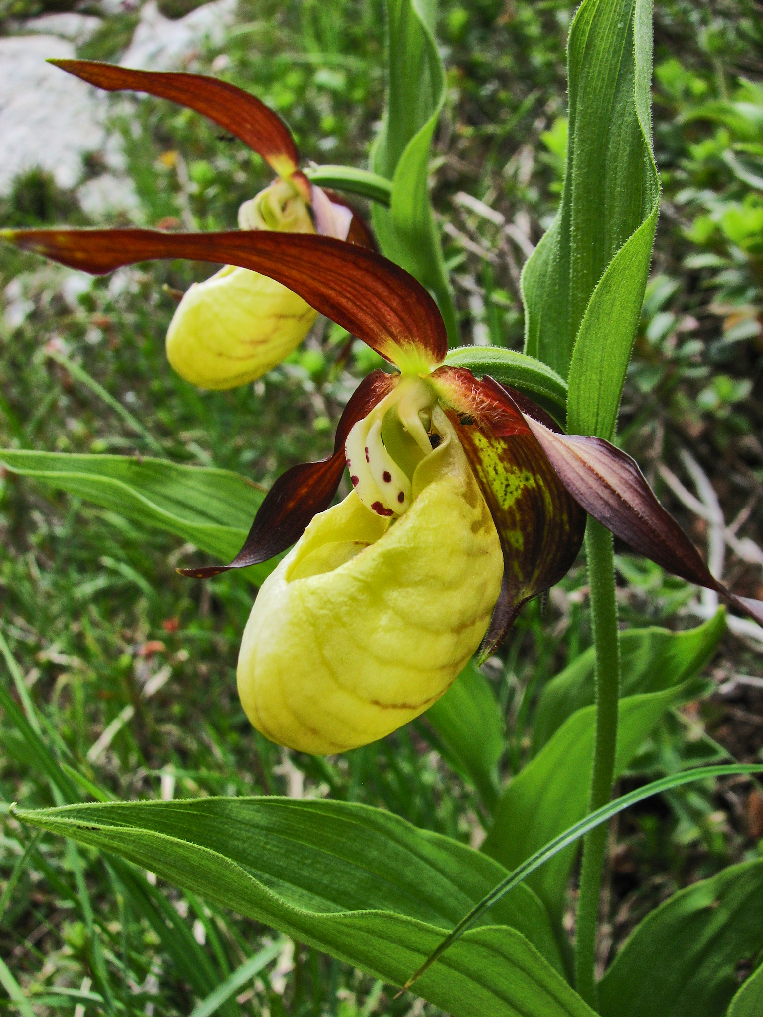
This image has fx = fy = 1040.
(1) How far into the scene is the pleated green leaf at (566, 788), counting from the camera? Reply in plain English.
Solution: 5.6 inches from the camera.
